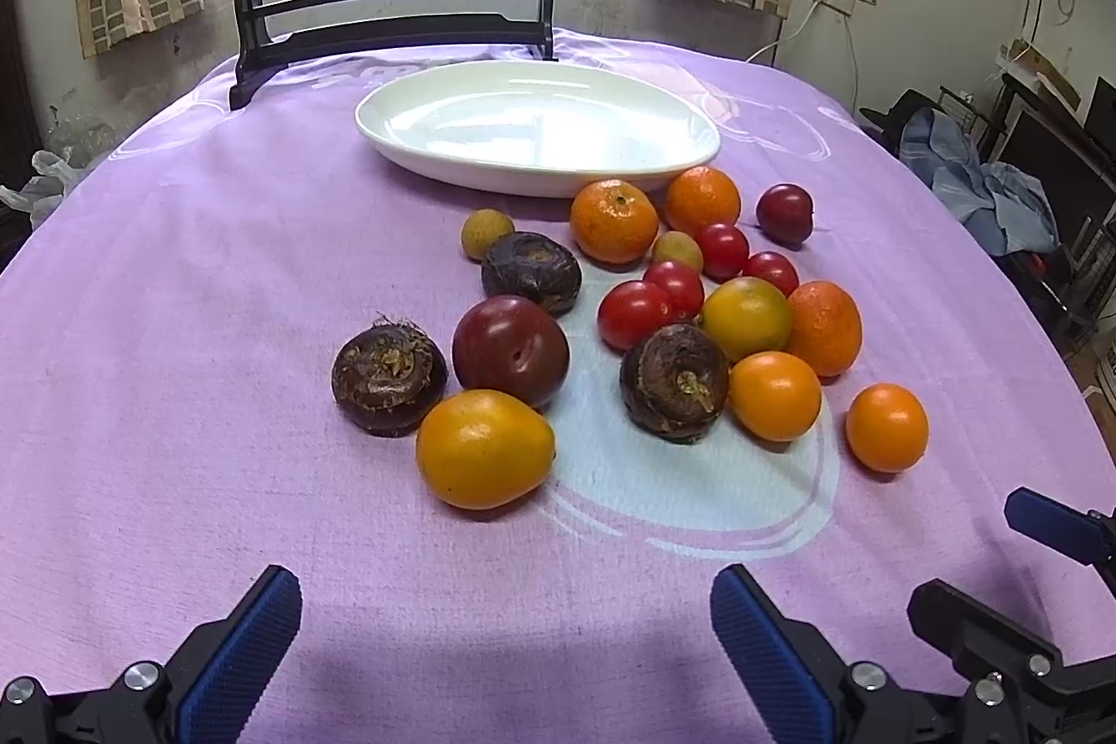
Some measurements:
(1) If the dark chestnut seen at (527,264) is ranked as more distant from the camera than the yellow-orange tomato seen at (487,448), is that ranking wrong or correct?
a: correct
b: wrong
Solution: a: correct
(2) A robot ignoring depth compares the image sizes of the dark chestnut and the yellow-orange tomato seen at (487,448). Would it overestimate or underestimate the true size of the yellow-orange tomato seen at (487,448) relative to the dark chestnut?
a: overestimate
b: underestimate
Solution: a: overestimate
